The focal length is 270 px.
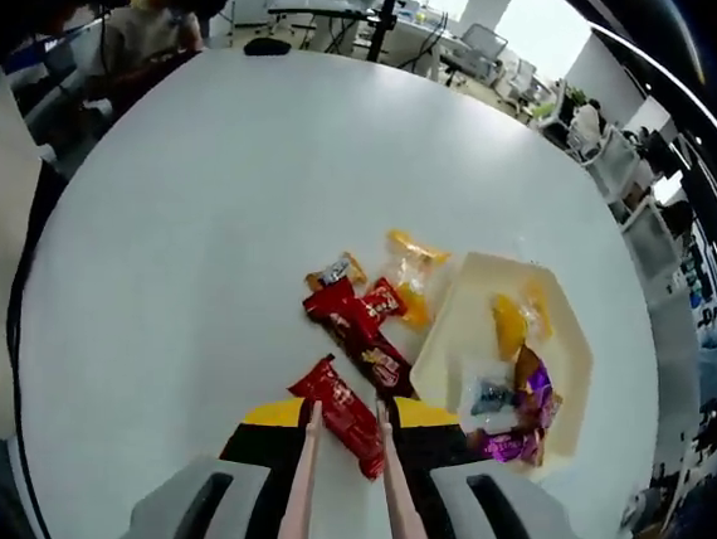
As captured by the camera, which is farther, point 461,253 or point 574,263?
point 574,263

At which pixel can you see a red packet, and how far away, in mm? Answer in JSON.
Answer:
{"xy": [344, 414], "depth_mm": 145}

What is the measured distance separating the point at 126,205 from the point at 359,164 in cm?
24.6

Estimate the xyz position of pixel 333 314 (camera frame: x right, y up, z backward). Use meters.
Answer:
(-0.016, -0.029, -0.171)

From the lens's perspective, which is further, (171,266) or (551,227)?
(551,227)

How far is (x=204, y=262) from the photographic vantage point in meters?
0.178

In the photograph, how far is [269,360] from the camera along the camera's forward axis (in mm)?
160

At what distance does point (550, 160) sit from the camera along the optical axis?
487mm

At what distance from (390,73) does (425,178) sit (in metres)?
0.348

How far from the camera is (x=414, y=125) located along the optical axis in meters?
0.345

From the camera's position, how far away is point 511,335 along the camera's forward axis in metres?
0.192

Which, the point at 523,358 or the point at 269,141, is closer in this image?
the point at 523,358

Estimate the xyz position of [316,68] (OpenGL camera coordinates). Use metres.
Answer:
(-0.074, 0.370, -0.383)

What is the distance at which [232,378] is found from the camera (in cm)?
14.8

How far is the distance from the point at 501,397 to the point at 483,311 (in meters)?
0.076

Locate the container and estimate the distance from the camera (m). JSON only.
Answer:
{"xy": [462, 330], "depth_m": 0.199}

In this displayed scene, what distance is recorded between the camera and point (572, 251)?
0.325 m

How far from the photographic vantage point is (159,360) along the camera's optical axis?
0.448 feet

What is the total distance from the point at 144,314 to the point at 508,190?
0.446 meters
